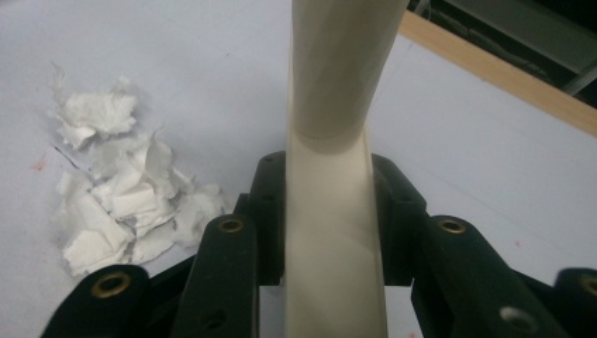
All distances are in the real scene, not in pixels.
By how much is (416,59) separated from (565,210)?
0.587 feet

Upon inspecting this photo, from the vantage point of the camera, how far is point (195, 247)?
0.535ft

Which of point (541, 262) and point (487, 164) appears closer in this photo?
point (541, 262)

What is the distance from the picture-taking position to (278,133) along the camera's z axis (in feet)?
0.707

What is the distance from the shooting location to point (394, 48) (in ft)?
0.992

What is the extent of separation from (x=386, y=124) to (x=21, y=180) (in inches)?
9.30

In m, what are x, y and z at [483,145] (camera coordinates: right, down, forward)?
(0.156, -0.019, 0.255)

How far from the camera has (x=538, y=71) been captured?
1.529m

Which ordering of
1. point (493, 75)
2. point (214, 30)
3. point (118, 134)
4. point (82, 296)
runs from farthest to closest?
1. point (493, 75)
2. point (214, 30)
3. point (118, 134)
4. point (82, 296)

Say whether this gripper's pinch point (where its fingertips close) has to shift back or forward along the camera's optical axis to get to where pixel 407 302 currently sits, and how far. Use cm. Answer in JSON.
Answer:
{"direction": "forward", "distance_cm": 5.9}

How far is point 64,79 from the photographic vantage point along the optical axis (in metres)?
0.201

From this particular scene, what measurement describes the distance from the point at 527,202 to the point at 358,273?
0.727 feet

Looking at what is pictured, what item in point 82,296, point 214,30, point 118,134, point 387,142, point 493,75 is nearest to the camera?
point 82,296

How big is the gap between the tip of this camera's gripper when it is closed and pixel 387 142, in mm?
138

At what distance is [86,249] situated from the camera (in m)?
0.151

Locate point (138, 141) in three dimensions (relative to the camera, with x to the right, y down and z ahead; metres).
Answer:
(-0.099, -0.017, 0.189)

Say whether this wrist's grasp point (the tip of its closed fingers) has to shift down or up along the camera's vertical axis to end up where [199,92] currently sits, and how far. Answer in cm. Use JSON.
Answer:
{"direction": "up", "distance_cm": 6.2}

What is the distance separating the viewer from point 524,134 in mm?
275

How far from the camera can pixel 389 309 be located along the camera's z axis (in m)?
0.168

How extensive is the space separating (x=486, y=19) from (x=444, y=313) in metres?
1.682

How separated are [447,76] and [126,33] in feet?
0.936

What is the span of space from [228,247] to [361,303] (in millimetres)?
36

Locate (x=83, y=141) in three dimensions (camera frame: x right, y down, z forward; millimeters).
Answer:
(-127, -16, 181)

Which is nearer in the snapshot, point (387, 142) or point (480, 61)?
point (387, 142)

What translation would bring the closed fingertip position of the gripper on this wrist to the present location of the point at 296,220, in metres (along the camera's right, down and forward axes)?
(-0.009, 0.008, -0.027)

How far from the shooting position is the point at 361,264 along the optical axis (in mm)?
79

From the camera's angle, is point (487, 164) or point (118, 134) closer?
point (118, 134)
